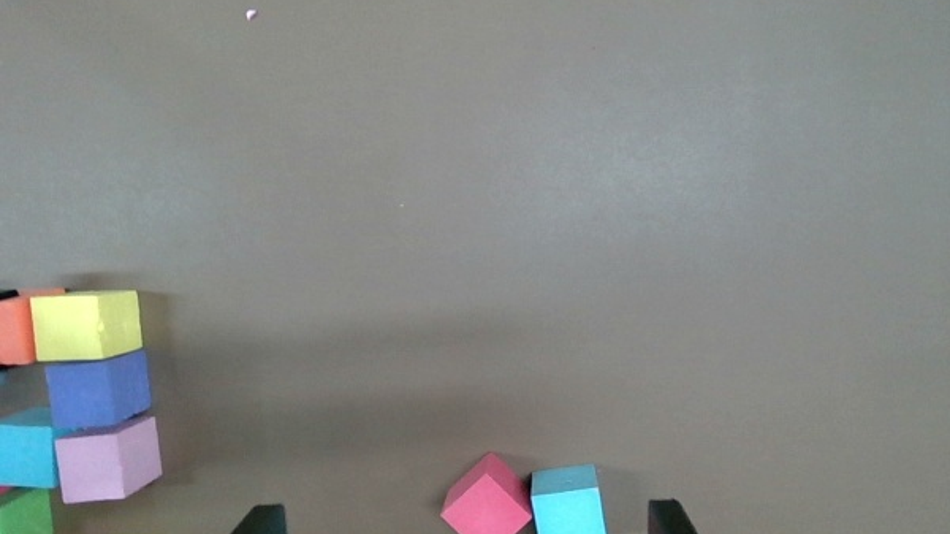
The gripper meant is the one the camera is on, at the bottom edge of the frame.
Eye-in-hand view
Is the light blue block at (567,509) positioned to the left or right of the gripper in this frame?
right
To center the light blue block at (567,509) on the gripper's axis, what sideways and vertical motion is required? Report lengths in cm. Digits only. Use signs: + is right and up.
7, -18
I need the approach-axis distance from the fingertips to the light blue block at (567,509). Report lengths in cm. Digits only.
37
